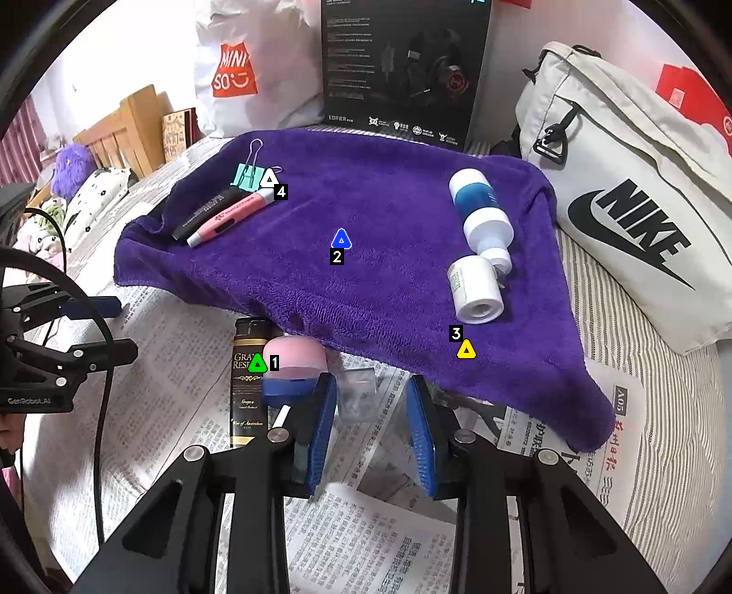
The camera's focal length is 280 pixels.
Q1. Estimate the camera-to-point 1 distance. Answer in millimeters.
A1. 141 mm.

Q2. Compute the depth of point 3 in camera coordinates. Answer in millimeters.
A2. 118 mm.

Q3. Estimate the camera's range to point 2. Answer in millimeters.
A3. 202 mm.

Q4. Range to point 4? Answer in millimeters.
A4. 243 mm.

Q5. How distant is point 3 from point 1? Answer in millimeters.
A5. 106 mm.

